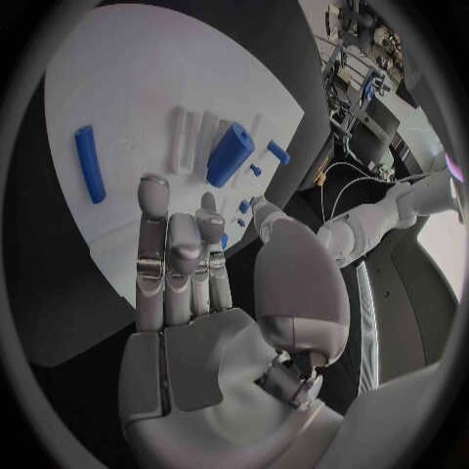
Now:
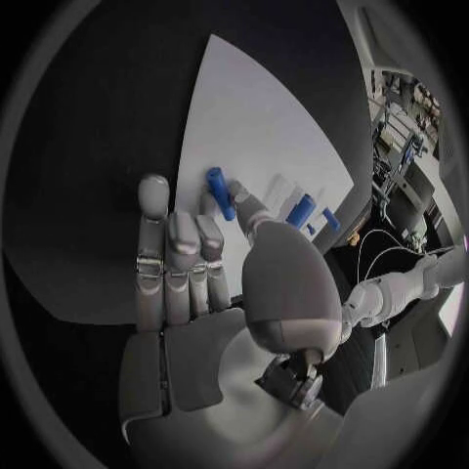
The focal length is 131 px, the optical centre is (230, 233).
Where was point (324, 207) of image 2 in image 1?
[268, 141]
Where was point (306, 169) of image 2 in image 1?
[219, 93]
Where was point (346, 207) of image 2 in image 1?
[300, 142]
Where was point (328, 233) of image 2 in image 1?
[285, 173]
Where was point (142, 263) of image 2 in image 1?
on the gripper
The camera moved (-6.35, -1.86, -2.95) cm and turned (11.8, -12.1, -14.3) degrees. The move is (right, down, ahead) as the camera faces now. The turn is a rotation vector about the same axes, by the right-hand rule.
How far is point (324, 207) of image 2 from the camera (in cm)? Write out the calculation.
Match in image 1: (268, 141)
Lens distortion: too large to triangulate
Estimated depth ≈ 24.1 cm
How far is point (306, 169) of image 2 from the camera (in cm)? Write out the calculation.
Match in image 1: (219, 93)
Lens distortion: too large to triangulate
Estimated depth ≈ 15.2 cm
